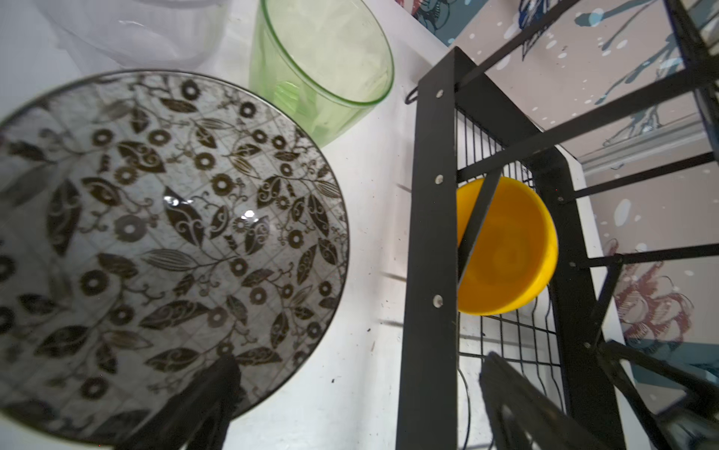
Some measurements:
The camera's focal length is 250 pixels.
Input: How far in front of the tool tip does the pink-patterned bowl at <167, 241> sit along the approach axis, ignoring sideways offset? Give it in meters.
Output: About 0.044 m along the axis.
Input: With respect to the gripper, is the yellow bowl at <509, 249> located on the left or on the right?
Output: Right, I think.
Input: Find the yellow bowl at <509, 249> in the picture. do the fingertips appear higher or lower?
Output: In the picture, the fingertips appear lower than the yellow bowl at <509, 249>.
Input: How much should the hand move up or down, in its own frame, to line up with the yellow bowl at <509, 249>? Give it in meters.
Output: The up/down offset of the yellow bowl at <509, 249> from the tool axis, in the tool frame, is 0.025 m down.
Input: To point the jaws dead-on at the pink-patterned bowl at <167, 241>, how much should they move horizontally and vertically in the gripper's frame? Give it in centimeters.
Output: Move 9.0 cm to the left and 2.5 cm up.
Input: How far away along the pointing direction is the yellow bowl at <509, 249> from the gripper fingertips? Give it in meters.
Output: Approximately 0.110 m.
